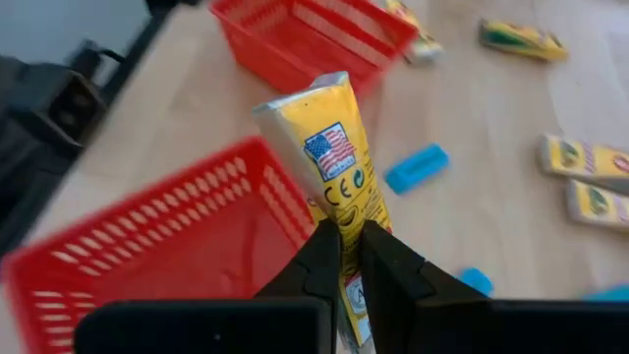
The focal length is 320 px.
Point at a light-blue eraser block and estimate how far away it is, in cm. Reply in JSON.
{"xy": [428, 161], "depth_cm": 27.4}
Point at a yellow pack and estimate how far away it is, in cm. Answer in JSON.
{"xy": [595, 163], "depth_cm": 28.2}
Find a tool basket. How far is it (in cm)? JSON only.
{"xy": [201, 236], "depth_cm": 23.2}
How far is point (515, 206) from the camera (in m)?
0.28
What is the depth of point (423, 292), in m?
0.06
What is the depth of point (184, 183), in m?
0.20
